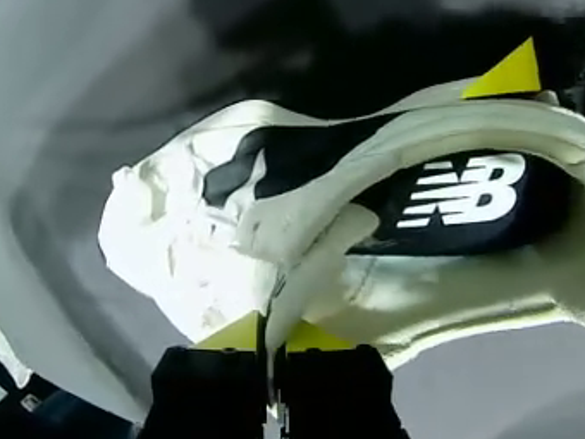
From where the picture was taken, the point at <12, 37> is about 0.24 m away.
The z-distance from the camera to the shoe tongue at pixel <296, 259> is 0.10 m.
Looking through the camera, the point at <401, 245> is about 0.16 m away.
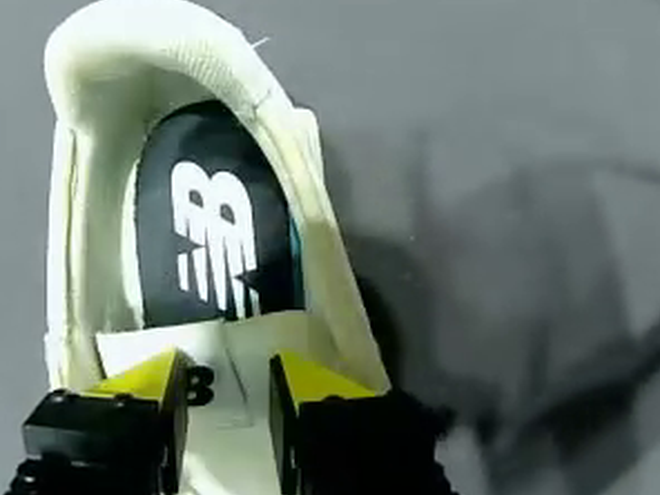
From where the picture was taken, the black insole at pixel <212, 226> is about 0.16 m away.
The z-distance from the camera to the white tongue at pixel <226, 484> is 0.12 m.
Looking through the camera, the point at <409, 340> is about 0.21 m away.
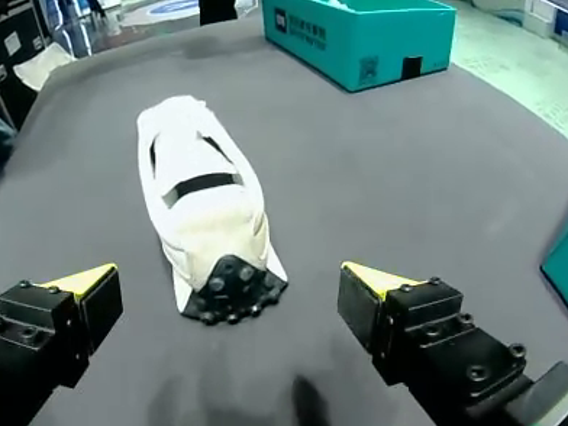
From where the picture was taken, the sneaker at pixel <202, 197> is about 0.17 m away.
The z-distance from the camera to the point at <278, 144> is 0.39 m.
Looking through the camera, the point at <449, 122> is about 0.43 m away.
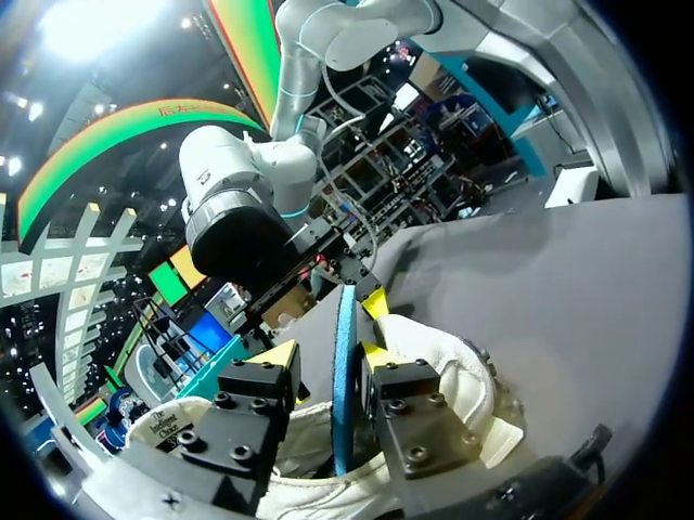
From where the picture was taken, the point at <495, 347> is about 0.16 m away.
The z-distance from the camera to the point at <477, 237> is 0.35 m.
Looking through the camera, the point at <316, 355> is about 0.48 m away.
